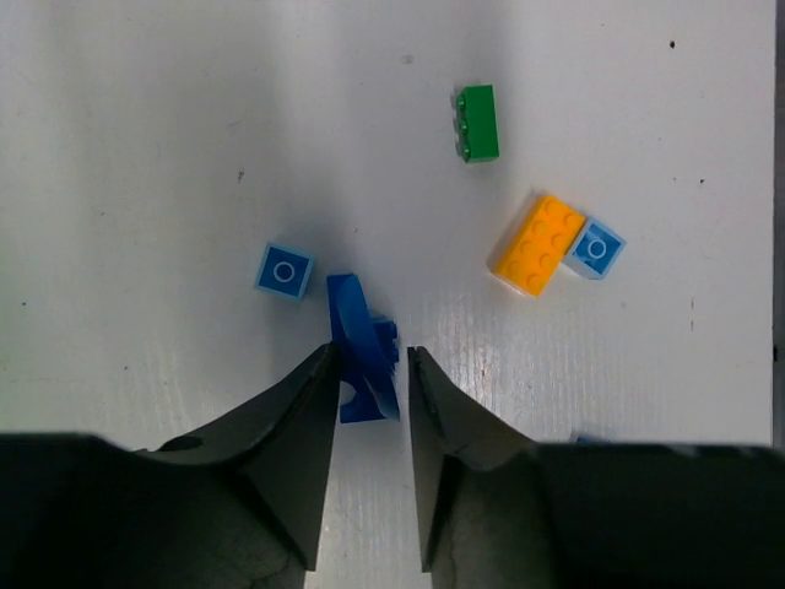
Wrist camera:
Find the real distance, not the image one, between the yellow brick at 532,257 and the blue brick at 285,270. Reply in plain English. A straight line from the yellow brick at 532,257 to the blue brick at 285,270 would be 8.3 centimeters long.
